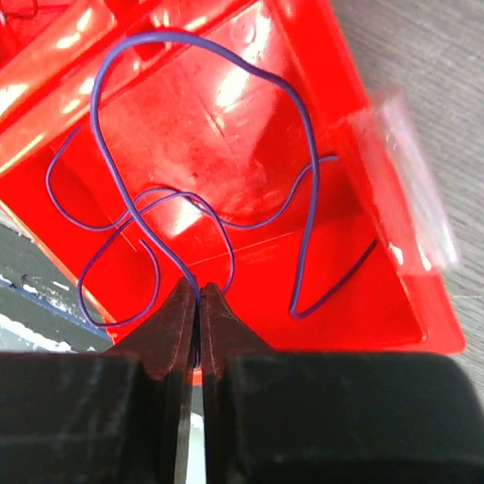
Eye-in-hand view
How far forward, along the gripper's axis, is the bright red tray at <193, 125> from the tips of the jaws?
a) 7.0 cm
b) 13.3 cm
a
